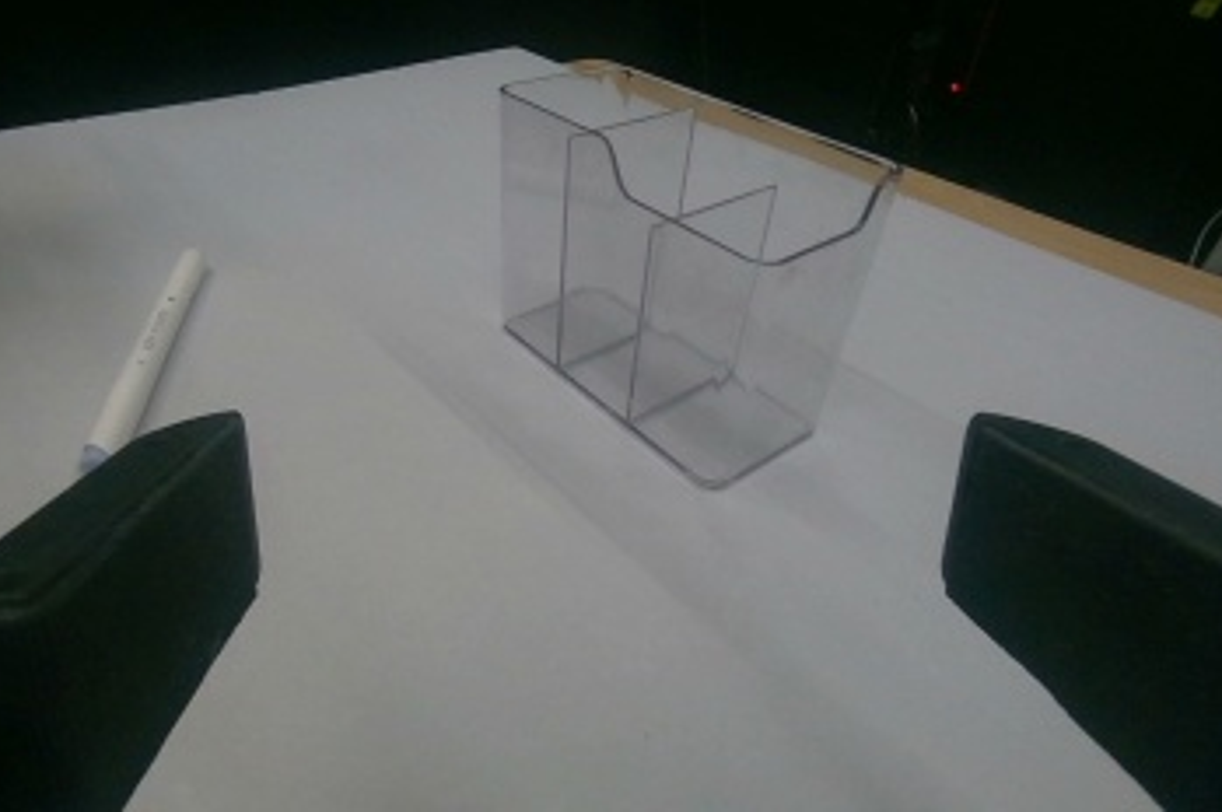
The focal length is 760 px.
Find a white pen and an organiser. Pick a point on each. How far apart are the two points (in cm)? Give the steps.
White pen: at (134, 383), depth ≈ 28.0 cm
Organiser: at (691, 288), depth ≈ 22.3 cm
Difference across the image ≈ 19.4 cm
Depth difference = 28.0 − 22.3 = 5.7 cm
Straight-line distance = √(difference across the image² + depth difference²) = √(19.4² + 5.7²) = 20.2 cm
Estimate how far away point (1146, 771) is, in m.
0.069
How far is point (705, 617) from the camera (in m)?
0.214
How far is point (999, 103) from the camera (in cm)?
177.3
